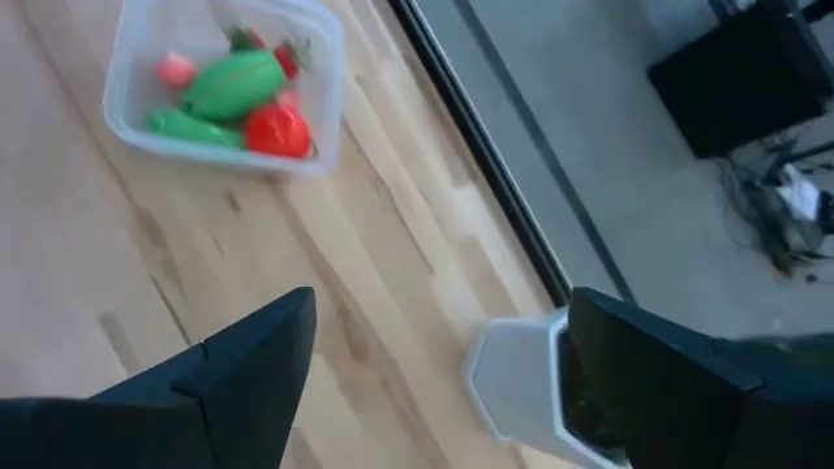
### In the image, to point at the green oblong toy vegetable near (x=236, y=85), up or down for the end effector?
Up.

### Describe the move, relative to the hand, that would put the fingertips at the white hexagonal pot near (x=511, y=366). In m, please.
0.074 metres to the right, 0.186 metres down, 0.214 metres forward.

### how far sideways is the red toy tomato near (x=276, y=132) from the tool tip
In m, please.
0.127 metres to the left.

